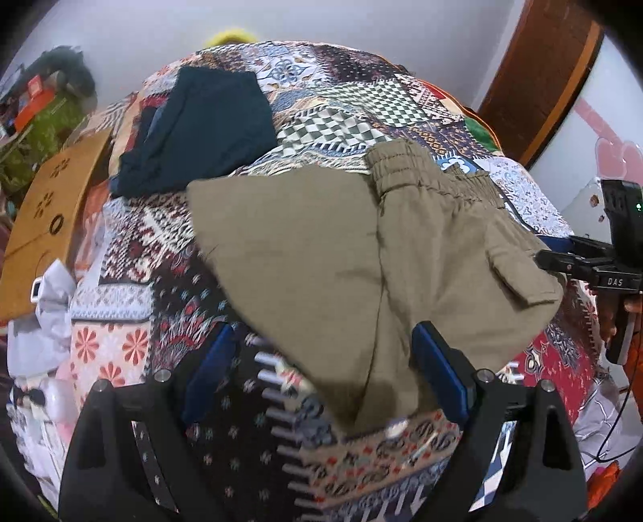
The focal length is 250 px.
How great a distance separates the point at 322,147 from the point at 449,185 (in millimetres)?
155

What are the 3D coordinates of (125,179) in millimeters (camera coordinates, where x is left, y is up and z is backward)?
(279, 111, -252)

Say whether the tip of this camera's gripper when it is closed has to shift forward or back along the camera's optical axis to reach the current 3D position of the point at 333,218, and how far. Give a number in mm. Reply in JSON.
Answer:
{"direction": "forward", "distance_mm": 27}

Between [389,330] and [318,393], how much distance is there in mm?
46

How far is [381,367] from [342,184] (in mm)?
133

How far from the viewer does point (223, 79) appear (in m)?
0.37

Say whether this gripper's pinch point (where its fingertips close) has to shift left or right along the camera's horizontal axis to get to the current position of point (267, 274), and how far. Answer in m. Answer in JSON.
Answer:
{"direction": "left", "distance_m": 0.029}

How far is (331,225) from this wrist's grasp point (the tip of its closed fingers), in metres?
0.06

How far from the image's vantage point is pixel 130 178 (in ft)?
0.83

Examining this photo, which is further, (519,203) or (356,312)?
(519,203)

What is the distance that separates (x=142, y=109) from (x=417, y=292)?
0.62 m

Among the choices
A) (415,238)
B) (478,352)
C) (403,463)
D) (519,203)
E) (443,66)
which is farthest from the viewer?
(443,66)

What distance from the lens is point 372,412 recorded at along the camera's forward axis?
0.308 ft

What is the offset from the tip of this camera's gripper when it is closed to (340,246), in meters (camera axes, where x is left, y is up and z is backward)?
(-0.010, 0.042, -0.014)

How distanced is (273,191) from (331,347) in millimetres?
113

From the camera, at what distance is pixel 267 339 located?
0.392 ft

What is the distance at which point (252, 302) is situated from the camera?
123 mm

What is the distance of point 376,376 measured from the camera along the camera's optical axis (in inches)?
3.97

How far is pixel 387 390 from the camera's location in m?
0.10

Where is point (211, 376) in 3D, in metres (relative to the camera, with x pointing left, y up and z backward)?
(0.042, -0.045, -0.079)

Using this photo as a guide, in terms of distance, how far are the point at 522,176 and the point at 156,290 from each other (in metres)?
0.58

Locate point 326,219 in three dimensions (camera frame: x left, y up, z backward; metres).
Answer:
(-0.002, 0.025, -0.157)

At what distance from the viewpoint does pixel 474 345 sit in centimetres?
10.8

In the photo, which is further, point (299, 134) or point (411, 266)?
point (299, 134)

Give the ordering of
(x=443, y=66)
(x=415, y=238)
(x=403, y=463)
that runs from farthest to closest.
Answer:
(x=443, y=66), (x=415, y=238), (x=403, y=463)

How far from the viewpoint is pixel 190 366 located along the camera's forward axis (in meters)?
0.07

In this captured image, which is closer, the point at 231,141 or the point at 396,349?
the point at 396,349
